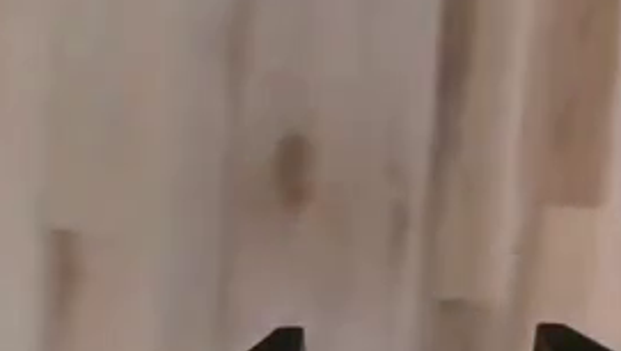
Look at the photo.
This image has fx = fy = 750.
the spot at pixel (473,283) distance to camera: 36.0 centimeters
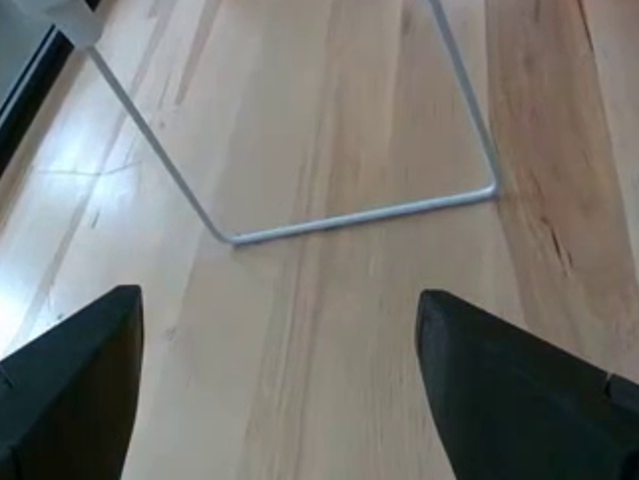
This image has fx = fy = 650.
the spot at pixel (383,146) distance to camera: 31.1 centimeters
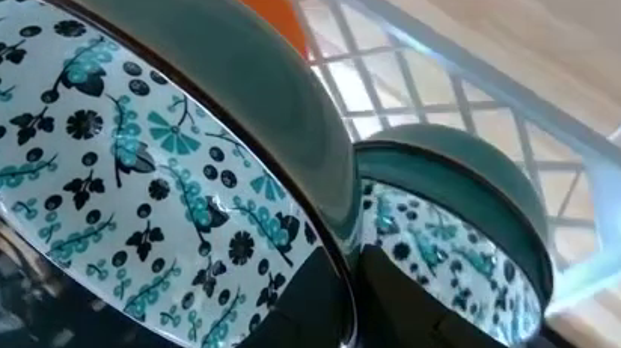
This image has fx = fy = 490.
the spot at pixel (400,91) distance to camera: 44.0 centimeters
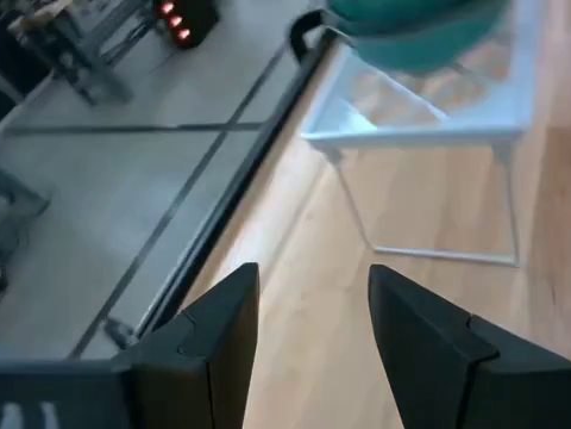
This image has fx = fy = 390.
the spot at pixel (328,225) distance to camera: 42.0 centimeters
